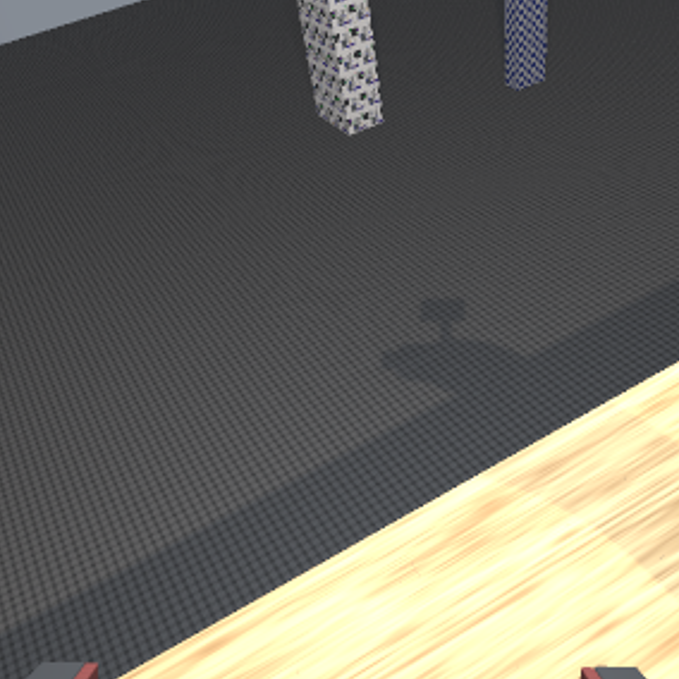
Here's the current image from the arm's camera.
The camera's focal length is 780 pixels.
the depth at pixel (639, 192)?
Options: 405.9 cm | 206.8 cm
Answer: 206.8 cm
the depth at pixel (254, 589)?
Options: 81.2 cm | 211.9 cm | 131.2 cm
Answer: 131.2 cm
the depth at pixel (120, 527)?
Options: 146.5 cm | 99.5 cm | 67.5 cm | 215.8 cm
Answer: 146.5 cm
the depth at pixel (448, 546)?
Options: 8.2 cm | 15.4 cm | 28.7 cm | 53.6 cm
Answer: 53.6 cm
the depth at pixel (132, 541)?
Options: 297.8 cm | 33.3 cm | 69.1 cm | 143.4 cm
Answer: 143.4 cm
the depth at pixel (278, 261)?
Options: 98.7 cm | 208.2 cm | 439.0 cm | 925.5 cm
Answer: 208.2 cm
